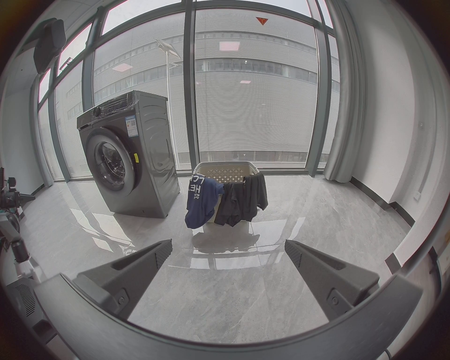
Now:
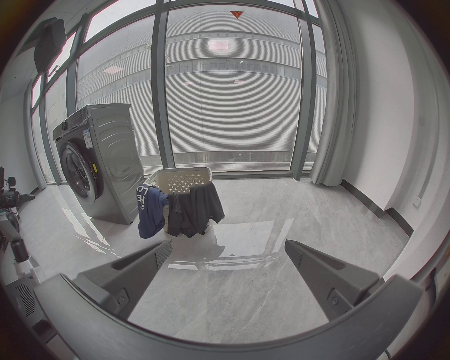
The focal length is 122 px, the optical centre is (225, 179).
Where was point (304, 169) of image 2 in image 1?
[319, 167]
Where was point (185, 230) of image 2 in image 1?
[233, 218]
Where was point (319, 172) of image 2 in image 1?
[332, 170]
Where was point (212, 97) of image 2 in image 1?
[240, 98]
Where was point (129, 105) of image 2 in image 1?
[166, 99]
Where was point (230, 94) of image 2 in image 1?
[257, 96]
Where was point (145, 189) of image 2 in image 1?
[201, 179]
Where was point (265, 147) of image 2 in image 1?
[285, 146]
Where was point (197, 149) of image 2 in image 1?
[223, 146]
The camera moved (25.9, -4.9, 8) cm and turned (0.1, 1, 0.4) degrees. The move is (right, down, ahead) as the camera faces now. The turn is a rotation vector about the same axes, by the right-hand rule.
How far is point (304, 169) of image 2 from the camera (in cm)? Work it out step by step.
Same point in image 1: (319, 167)
Lens distortion: too large to triangulate
Depth by eye ≈ 140.1 cm
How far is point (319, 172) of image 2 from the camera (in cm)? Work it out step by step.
Same point in image 1: (332, 170)
Lens distortion: too large to triangulate
Depth by eye ≈ 114.0 cm
